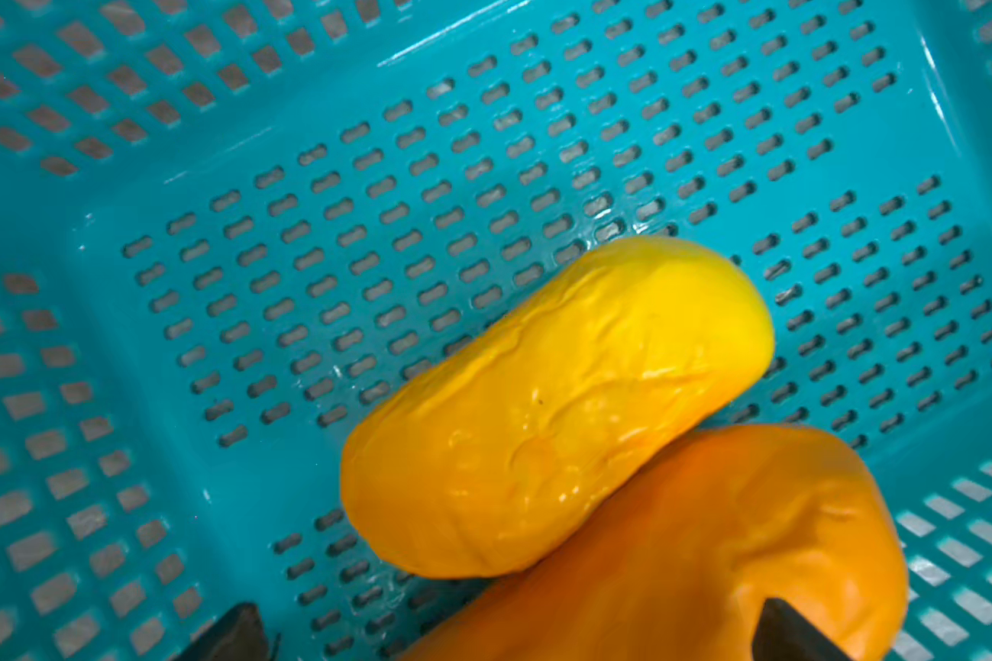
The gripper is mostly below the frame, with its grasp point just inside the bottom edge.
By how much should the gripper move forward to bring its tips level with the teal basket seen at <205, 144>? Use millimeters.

102 mm forward.

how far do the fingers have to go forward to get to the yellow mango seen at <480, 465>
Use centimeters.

3.1 cm along the approach axis.

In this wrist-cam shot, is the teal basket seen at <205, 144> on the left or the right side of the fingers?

Pretty sure it's left.

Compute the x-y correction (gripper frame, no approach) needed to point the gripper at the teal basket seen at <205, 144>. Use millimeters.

Move 94 mm left and 67 mm up.

